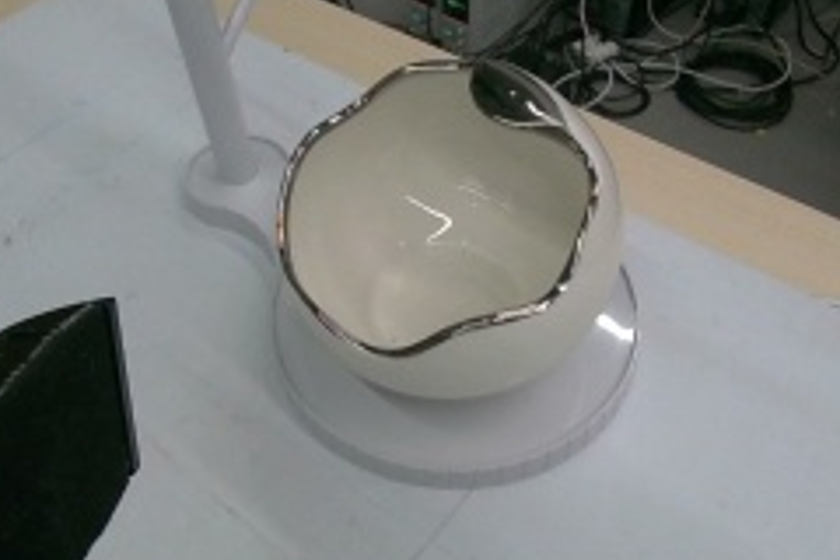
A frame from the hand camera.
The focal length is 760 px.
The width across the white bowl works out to 11.9 centimetres.
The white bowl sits 34.7 centimetres from the camera.
